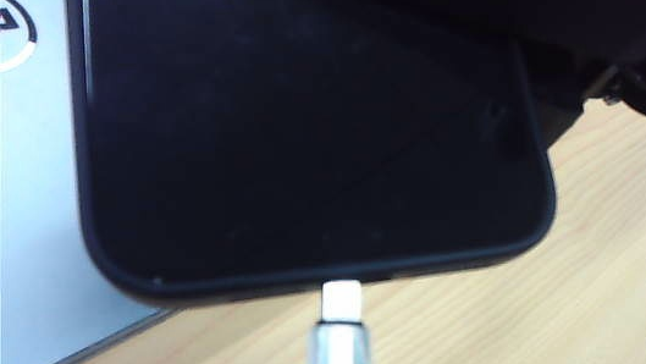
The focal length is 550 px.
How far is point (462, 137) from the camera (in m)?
0.098
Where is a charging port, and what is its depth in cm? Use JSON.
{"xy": [343, 274], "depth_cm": 8.6}
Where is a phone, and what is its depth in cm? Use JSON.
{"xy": [307, 117], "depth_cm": 9.1}
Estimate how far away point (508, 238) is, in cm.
9.5
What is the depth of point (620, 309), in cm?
30.8
